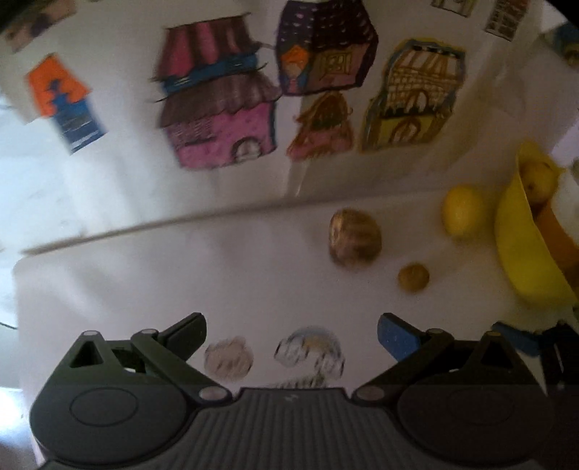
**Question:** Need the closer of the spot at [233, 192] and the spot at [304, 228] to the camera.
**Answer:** The spot at [233, 192].

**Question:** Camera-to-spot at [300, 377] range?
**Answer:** ~20.0cm.

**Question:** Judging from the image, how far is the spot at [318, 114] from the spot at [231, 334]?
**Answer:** ~18.0cm.

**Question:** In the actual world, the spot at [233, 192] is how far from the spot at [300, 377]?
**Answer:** ~15.9cm.

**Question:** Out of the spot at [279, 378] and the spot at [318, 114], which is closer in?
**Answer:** The spot at [318, 114].

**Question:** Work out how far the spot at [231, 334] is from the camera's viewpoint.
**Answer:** ~21.1cm.

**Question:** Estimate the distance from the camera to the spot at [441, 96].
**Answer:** ~15.8cm.

